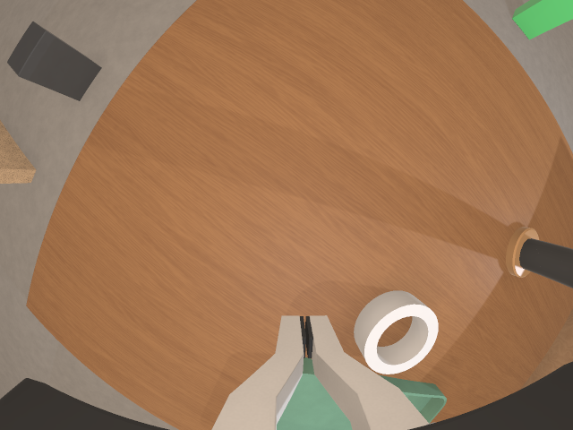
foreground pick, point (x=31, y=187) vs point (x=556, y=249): point (x=556, y=249)
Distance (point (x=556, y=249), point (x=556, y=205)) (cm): 19
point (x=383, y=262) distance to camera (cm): 33
